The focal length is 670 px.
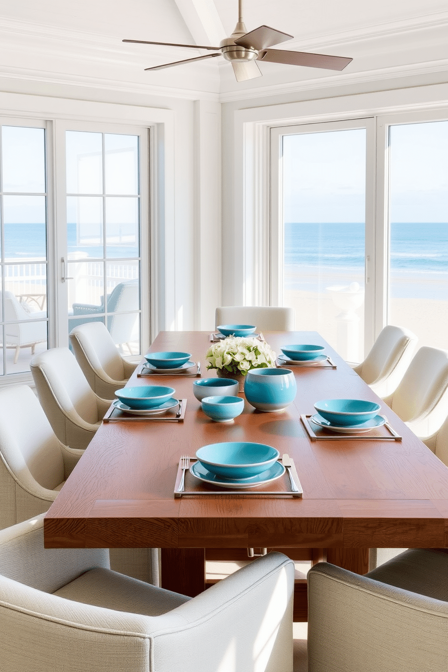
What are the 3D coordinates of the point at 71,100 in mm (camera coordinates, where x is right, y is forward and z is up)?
(-1001, 4371, 1549)

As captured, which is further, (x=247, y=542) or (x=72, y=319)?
(x=72, y=319)

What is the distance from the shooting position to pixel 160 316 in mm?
5027

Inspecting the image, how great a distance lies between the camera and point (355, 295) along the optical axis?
4793mm

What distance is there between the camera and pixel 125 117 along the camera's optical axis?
4.62 metres

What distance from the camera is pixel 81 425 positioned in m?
2.55

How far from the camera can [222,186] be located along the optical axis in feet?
16.9

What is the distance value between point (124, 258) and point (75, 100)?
1136 mm

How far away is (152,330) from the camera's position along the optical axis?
5066mm

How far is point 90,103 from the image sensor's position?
14.6 ft

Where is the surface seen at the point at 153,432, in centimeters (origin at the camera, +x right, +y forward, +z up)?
(-20, 191, -28)

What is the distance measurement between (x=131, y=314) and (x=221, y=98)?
1759mm

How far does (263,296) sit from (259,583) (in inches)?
163

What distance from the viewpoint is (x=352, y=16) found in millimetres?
4113

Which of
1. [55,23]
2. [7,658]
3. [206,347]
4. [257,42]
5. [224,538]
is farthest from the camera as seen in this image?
[55,23]

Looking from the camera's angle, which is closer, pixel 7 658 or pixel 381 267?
pixel 7 658

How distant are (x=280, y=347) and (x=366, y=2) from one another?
7.64ft

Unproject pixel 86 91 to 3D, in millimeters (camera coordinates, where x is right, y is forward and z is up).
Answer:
(-919, 4438, 1630)

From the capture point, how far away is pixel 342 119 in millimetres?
4633

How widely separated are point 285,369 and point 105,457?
696 millimetres

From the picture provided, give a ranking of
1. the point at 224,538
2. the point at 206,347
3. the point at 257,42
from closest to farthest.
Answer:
the point at 224,538
the point at 257,42
the point at 206,347

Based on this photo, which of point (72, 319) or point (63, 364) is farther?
point (72, 319)

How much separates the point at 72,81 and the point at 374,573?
3746mm
